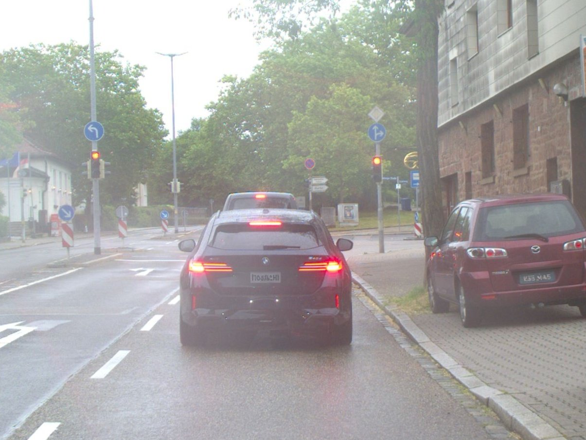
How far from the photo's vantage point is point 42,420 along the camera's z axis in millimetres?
11803

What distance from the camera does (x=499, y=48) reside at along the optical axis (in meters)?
34.9

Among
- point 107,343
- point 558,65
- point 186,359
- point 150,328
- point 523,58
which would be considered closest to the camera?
point 186,359

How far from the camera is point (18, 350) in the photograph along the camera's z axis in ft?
58.5

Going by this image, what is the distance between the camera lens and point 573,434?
1057cm

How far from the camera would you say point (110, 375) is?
15.0 metres

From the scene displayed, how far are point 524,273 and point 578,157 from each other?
986 cm

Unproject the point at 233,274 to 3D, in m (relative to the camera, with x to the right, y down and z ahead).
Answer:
(-0.62, 0.56, 17.46)

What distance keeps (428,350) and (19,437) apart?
7.94 meters

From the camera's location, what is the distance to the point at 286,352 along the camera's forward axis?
17.4m

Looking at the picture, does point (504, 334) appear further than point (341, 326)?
Yes

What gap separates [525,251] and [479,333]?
3.54 feet

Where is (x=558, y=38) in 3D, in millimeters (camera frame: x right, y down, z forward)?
(4549, -3090, 28618)

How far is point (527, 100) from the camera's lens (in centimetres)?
3313

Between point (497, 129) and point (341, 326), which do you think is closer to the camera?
point (341, 326)

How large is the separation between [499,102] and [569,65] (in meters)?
6.89

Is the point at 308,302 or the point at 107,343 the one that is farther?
the point at 107,343

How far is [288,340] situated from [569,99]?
43.5ft

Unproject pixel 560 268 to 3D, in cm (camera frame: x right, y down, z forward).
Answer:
(305, 55, 1904)

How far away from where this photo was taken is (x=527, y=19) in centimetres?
3145

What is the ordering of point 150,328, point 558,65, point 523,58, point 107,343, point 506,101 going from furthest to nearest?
point 506,101, point 523,58, point 558,65, point 150,328, point 107,343

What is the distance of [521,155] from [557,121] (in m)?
3.85

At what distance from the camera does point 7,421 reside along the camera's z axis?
39.3 ft
